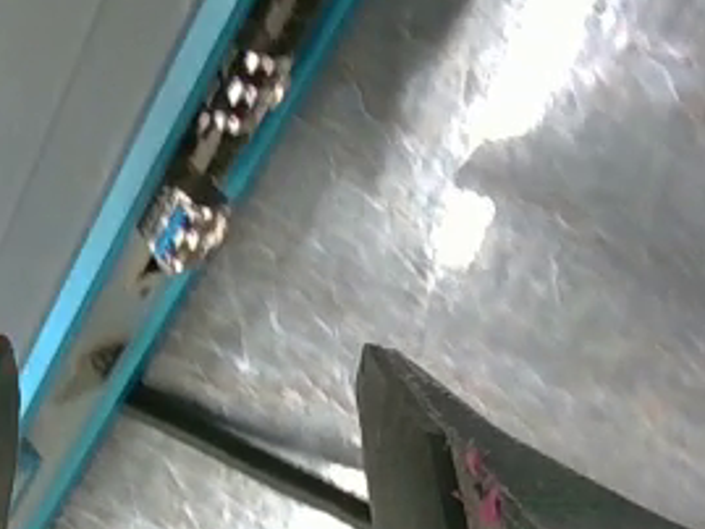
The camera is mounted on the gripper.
Prompt: is the camera less than 70 millimetres away from the spot at (x=266, y=17)
(yes/no)
Response: No.

Prompt: Range to the spot at (x=210, y=373)?
Response: I'd estimate 230 millimetres.

Prompt: What's the camera depth reading for the spot at (x=53, y=161)?
Response: 169 millimetres or so.

